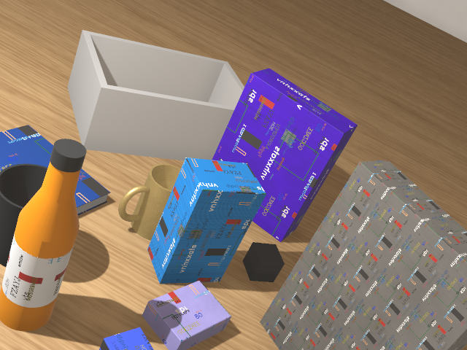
The distance between the lens and the bottle near (43, 243) is 0.55 meters.
The box near (284, 146) lies at roughly 0.88 meters from the camera.
From the viewpoint of this photo, the cube near (263, 262) is 0.81 meters away.
In camera coordinates, pixel (187, 57) has a depth of 1.11 meters.
The distance from the camera to pixel (312, 210) is 1.06 meters.
Pixel (301, 341) is at a depth of 0.71 meters.
